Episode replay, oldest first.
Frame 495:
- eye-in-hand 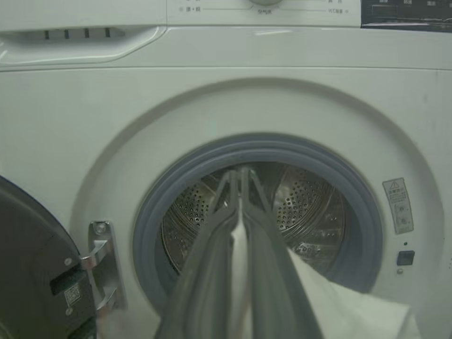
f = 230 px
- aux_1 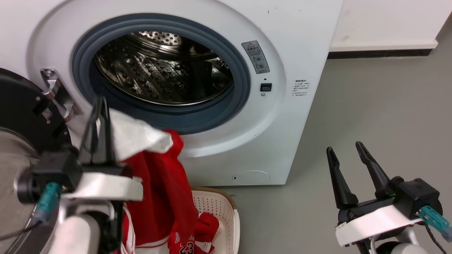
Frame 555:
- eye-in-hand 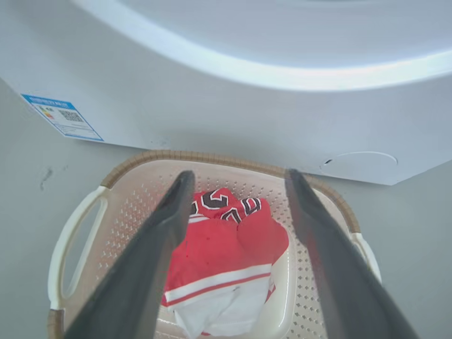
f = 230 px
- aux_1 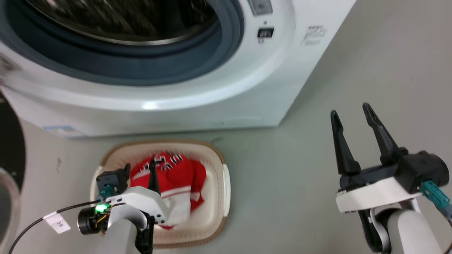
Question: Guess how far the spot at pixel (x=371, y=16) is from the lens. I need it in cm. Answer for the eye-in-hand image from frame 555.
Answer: About 16.9 centimeters.

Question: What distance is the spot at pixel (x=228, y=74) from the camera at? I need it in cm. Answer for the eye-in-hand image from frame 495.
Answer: About 23.3 centimeters.

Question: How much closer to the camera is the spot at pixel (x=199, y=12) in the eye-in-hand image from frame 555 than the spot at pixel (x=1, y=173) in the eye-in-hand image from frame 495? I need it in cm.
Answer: 8.3 centimeters.

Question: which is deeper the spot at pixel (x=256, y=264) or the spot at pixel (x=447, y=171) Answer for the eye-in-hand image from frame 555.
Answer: The spot at pixel (x=447, y=171).

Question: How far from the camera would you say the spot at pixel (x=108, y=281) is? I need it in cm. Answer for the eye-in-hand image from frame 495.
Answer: About 33.5 centimeters.

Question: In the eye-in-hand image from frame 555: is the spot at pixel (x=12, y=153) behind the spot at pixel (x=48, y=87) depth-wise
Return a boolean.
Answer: True

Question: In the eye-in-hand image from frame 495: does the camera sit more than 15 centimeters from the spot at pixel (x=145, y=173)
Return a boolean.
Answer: True

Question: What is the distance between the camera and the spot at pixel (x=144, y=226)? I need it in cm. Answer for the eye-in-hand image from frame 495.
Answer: About 30.8 centimeters.

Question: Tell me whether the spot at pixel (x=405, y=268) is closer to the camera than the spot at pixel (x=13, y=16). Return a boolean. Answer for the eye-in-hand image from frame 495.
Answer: False

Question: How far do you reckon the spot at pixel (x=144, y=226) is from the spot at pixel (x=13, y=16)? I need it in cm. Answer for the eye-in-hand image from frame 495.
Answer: About 26.2 centimeters.

